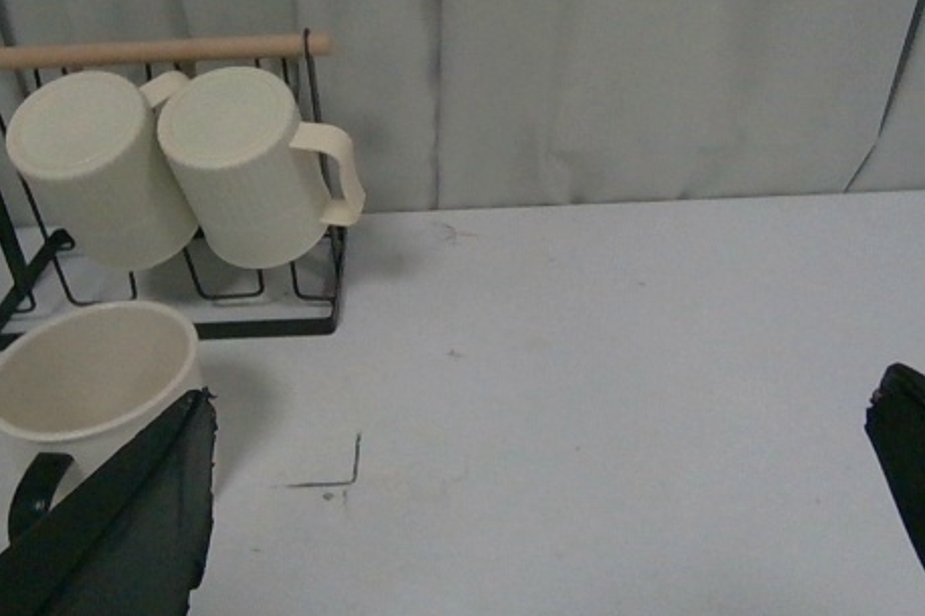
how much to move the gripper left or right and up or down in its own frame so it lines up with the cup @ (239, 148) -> Left 4.5 inches, then down 4.3 inches.
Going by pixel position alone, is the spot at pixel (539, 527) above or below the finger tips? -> Below.
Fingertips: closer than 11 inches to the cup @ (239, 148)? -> No.
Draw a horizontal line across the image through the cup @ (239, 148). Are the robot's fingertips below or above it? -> Below.
